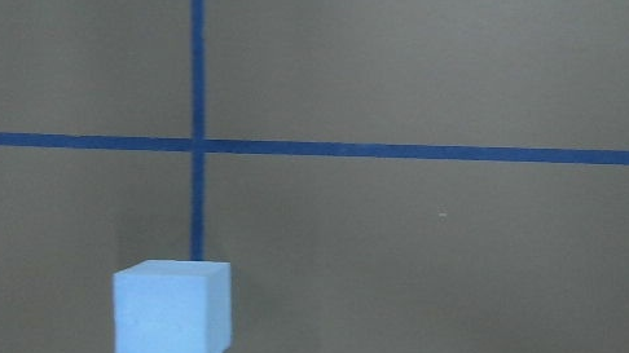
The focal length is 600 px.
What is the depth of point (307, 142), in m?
0.397
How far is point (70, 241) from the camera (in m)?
0.405
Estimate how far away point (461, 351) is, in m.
0.384
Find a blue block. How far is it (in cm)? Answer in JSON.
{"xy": [171, 304], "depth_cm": 33.8}
